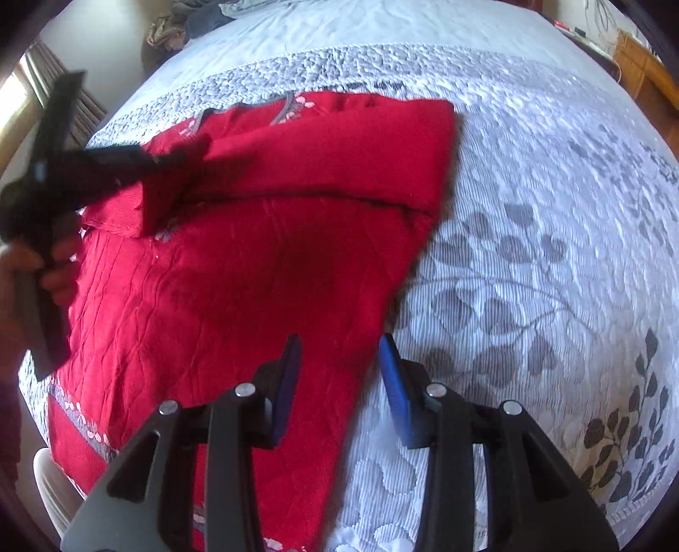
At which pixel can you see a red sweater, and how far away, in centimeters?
(238,271), 18.4 centimeters
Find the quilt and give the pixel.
(531,237)
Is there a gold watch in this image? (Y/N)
N.
